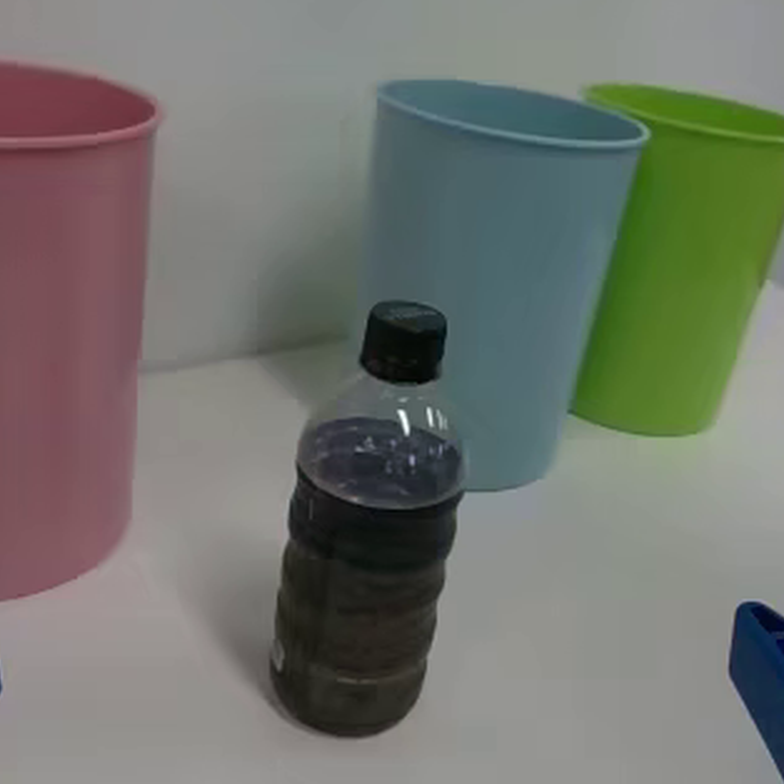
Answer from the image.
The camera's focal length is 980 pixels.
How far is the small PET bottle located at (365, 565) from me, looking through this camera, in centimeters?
37.6 centimeters
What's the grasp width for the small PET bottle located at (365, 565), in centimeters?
6.5 centimeters
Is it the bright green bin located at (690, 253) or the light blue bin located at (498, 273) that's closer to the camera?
The light blue bin
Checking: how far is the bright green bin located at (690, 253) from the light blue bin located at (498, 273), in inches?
6.9 inches
